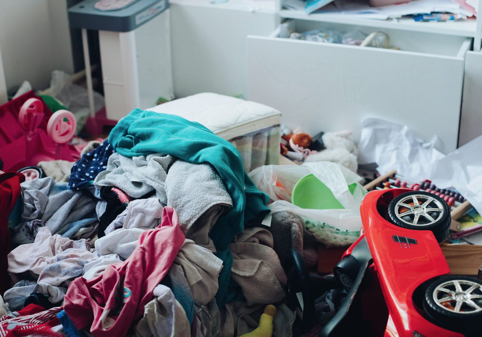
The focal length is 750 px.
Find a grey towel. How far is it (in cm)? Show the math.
Location: (137, 175)
Opposite edges: (97, 175), (167, 174)
Size in the image = √((167 - 97)² + (175 - 174)²) = 70 px
True size ≈ 20.4 cm
Distance from the camera = focal length × true size / size in the image = 750 × 20.4 / 70 = 218.6 cm
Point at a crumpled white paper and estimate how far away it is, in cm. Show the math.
Location: (396, 150)
Opposite edges: (361, 135), (434, 164)
Size in the image = √((434 - 361)² + (164 - 135)²) = 79 px
True size ≈ 29.2 cm
Distance from the camera = focal length × true size / size in the image = 750 × 29.2 / 79 = 277.2 cm
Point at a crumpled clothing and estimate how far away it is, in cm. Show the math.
Location: (40, 252)
Opposite edges: (8, 265), (84, 239)
Size in the image = √((84 - 8)² + (265 - 239)²) = 80 px
True size ≈ 22.6 cm
Distance from the camera = focal length × true size / size in the image = 750 × 22.6 / 80 = 211.9 cm
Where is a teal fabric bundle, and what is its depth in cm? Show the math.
Location: (197, 151)
Opposite edges: (138, 108), (246, 223)
Size in the image = √((246 - 138)² + (223 - 108)²) = 158 px
True size ≈ 46.9 cm
Distance from the camera = focal length × true size / size in the image = 750 × 46.9 / 158 = 222.6 cm
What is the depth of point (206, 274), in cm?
197.5
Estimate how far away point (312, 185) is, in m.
2.539
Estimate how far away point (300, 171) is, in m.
2.582
